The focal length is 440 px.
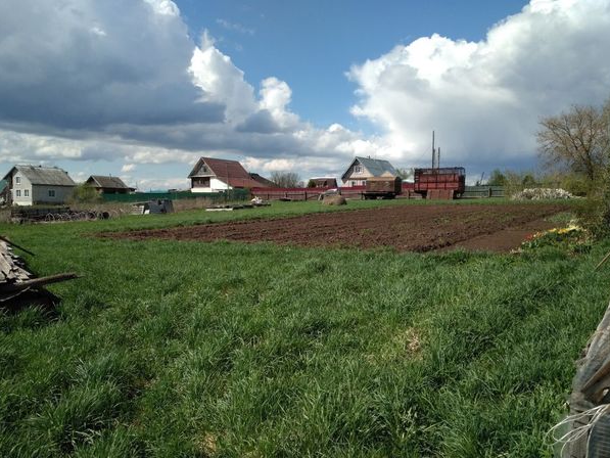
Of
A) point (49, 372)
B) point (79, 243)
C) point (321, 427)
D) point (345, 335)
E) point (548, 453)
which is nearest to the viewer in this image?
point (548, 453)

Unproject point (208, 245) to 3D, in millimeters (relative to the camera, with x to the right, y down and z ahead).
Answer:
(-2824, 498, 12907)

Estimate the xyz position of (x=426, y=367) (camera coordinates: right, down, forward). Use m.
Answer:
(0.99, 1.12, 3.55)

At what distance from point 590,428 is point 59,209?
36673 mm

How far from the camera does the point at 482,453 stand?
2554 millimetres

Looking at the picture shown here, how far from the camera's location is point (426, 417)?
2975mm

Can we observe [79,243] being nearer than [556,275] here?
No

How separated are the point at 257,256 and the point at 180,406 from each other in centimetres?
724

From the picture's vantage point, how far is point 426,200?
45240 millimetres

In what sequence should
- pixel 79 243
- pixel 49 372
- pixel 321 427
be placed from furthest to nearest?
pixel 79 243 → pixel 49 372 → pixel 321 427

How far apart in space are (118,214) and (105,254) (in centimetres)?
2429

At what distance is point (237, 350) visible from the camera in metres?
4.23

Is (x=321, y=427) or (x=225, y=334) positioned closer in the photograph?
(x=321, y=427)

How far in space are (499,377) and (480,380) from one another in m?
0.15

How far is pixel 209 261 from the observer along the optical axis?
32.3ft

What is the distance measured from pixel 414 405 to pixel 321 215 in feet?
80.9

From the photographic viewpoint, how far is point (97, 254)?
11.2 metres

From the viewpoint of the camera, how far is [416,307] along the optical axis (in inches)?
207

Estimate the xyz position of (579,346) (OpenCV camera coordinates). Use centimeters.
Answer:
(229, 98, 363)

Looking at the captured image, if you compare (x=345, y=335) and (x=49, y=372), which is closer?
(x=49, y=372)

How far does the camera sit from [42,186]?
2950 inches

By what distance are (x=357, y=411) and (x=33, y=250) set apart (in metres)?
11.8

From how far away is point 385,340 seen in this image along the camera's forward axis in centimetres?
439
